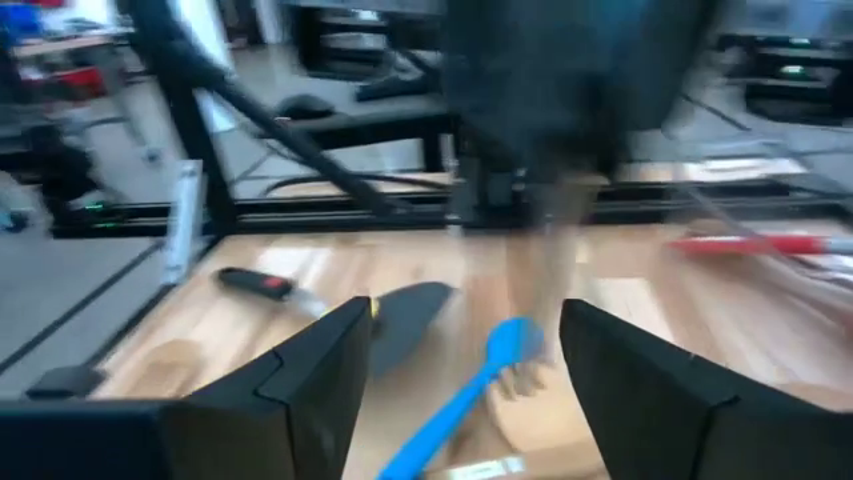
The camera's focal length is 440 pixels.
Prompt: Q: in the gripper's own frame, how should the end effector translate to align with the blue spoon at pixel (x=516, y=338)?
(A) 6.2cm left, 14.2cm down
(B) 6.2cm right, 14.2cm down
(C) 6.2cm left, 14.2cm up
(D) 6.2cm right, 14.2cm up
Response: B

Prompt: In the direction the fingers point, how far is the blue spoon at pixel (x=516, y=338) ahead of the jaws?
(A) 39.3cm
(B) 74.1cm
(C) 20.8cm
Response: C

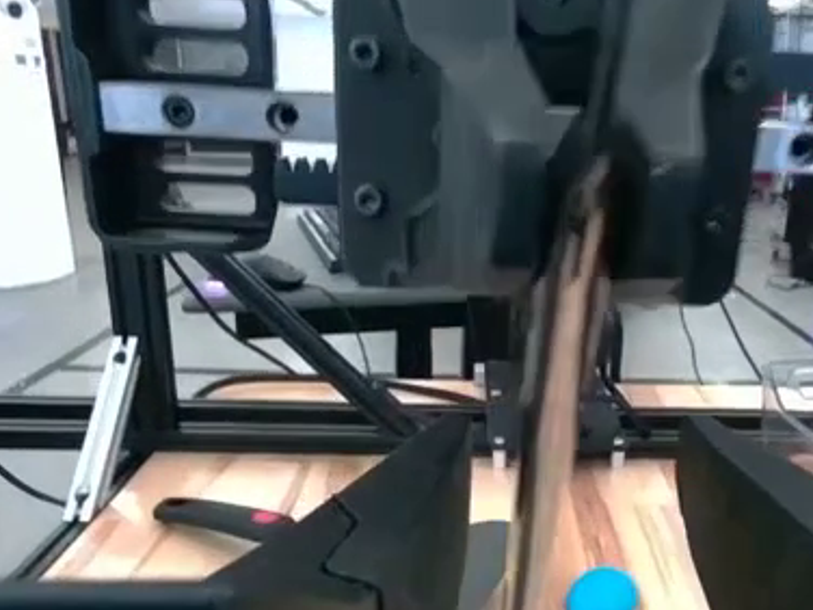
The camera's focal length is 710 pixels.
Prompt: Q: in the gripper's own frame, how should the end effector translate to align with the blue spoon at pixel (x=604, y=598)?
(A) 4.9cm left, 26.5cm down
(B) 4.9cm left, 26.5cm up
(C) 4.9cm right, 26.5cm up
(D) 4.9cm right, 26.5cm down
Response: D

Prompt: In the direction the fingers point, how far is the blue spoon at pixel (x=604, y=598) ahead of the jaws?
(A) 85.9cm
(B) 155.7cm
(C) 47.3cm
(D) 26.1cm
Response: D

